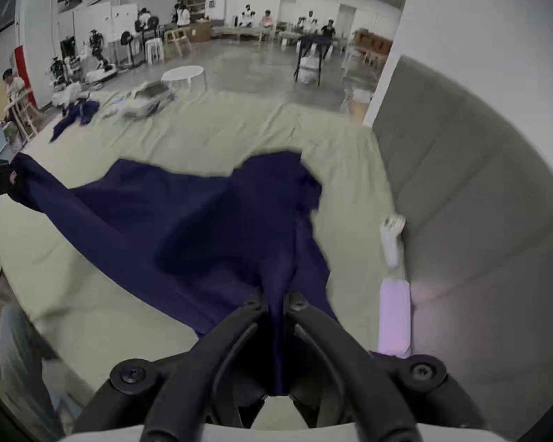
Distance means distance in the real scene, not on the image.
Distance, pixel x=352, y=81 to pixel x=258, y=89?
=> 2123 mm
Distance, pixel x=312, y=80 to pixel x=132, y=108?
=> 2672 mm
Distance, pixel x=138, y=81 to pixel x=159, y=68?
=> 783 mm
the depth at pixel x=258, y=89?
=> 2085 mm
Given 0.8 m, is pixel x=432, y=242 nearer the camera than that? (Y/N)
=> Y
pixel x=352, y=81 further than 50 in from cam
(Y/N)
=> Y
